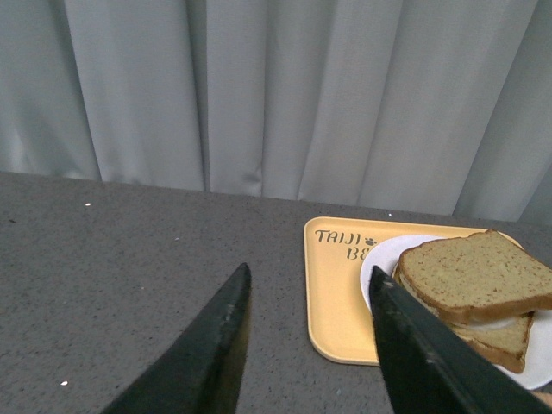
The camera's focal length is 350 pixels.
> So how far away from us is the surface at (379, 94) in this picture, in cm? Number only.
45
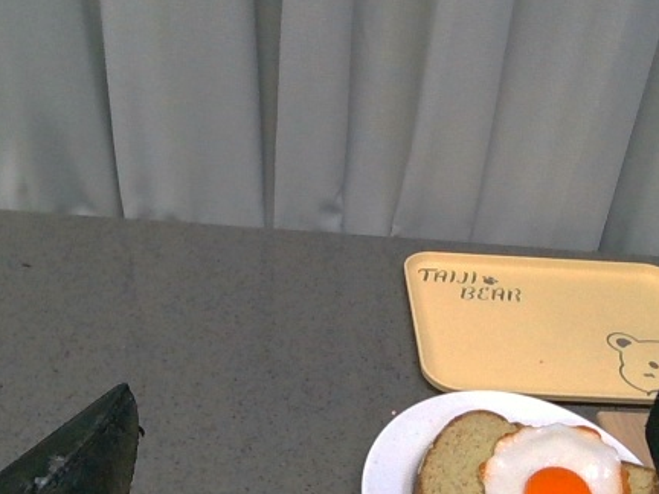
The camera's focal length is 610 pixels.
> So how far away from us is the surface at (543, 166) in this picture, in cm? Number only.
70
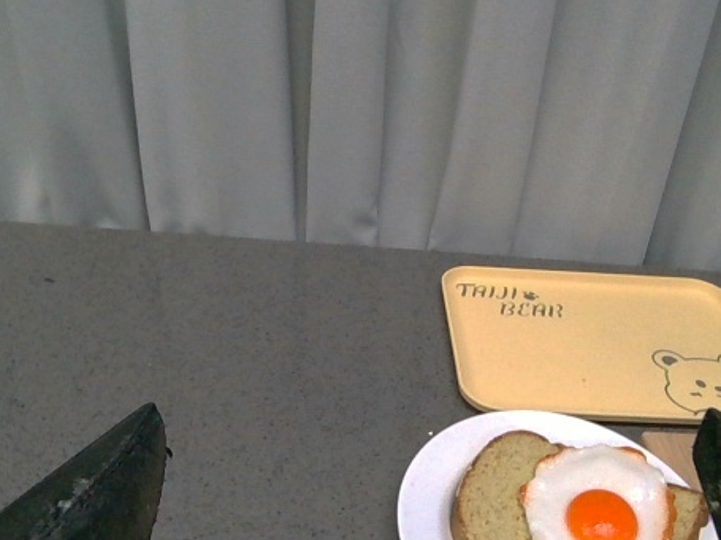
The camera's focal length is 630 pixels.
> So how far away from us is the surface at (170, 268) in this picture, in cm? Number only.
68
